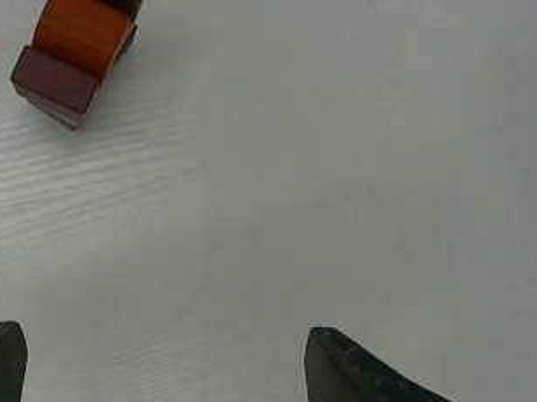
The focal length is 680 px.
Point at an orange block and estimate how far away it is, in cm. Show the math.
Position in the image: (82, 32)
Edge pixels: (42, 12), (121, 52)
Apparent size = sqrt((121 - 42)^2 + (52 - 12)^2) = 89 px
Actual size ≈ 3.2 cm
Distance = focal length * actual size / apparent size = 680 * 3.2 / 89 = 24.4 cm
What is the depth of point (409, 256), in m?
0.40
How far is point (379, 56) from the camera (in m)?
0.39
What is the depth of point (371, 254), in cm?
39.3
